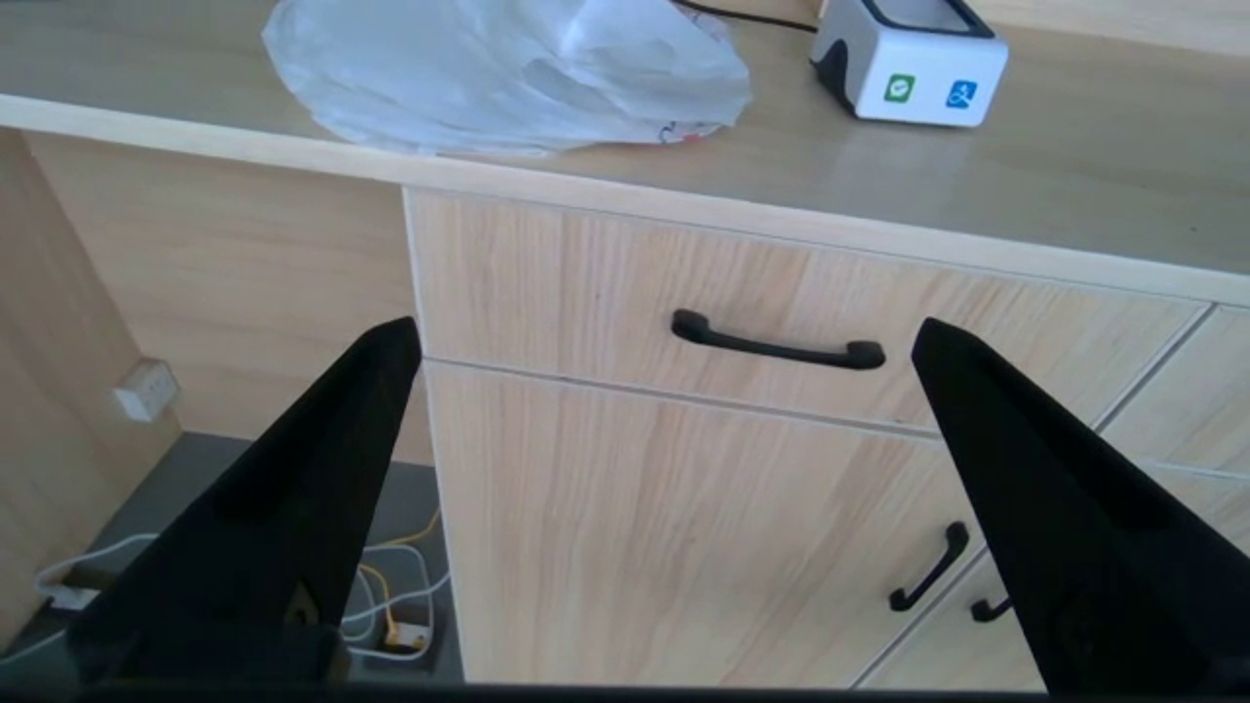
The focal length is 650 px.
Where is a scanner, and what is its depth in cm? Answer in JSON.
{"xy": [911, 55], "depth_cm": 37.4}
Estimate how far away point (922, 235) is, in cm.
30.7
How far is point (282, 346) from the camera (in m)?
1.206
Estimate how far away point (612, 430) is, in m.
0.409
